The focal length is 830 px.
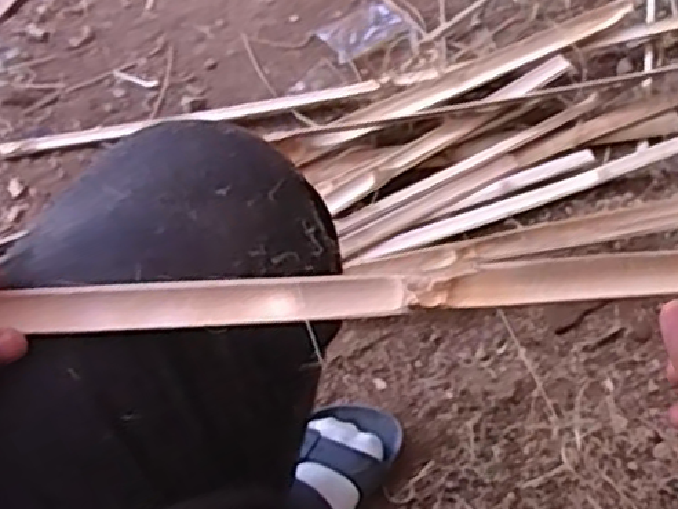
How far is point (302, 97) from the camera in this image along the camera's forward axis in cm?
106.3

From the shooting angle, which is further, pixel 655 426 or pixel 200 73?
pixel 200 73

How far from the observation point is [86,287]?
1.550 ft

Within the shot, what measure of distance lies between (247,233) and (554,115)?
622 mm

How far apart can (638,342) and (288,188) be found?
20.69 inches

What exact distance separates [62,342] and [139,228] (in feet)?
0.241

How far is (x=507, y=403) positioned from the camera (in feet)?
2.781

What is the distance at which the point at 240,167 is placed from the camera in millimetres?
508

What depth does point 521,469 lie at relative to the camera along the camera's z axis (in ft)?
2.684

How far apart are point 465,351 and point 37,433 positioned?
1.697 ft

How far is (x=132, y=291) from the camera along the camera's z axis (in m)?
0.465

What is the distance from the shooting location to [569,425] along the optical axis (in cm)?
83.6

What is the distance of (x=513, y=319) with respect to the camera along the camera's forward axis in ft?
2.957

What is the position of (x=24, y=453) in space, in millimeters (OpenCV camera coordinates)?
(-160, 106, 466)

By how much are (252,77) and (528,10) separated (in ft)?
1.233

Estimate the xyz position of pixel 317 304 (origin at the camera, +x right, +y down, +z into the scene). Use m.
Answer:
(-0.008, 0.027, 0.438)

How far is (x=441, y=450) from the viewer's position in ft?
2.716

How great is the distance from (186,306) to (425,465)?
44.1 cm

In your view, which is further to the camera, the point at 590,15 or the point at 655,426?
the point at 590,15

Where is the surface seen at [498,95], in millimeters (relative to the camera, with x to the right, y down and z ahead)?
(198, -189, 1014)
